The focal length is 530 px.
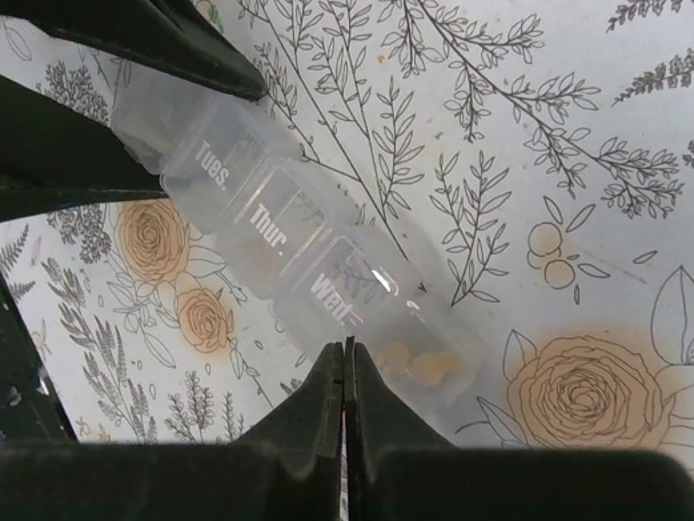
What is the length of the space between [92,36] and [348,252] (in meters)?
0.082

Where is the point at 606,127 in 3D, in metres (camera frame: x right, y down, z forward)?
(0.067, -0.034, 0.135)

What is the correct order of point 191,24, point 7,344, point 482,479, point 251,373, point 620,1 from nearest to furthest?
1. point 482,479
2. point 620,1
3. point 191,24
4. point 251,373
5. point 7,344

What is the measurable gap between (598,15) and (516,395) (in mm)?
105

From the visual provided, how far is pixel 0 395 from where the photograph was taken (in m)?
0.292

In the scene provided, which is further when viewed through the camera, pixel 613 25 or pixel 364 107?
pixel 364 107

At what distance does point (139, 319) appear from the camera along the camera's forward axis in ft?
0.742

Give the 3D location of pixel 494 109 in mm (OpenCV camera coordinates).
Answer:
(41, -42, 148)

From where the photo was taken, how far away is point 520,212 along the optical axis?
0.148 metres

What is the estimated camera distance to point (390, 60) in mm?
159

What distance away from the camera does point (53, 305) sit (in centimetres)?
25.3

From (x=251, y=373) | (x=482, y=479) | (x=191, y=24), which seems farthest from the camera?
(x=251, y=373)

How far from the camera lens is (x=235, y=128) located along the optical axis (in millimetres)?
160

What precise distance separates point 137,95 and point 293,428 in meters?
0.135

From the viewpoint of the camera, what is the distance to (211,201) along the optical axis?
0.554 ft

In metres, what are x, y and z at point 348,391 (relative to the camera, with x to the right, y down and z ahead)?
(0.000, 0.027, 0.106)

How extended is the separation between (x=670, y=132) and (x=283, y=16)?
0.394 ft

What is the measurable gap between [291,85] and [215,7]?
4.2 centimetres

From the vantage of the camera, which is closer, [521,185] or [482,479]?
[482,479]

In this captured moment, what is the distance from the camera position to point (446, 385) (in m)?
0.149

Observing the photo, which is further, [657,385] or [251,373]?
[251,373]

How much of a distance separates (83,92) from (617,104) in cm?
20.2

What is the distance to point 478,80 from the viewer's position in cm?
14.8
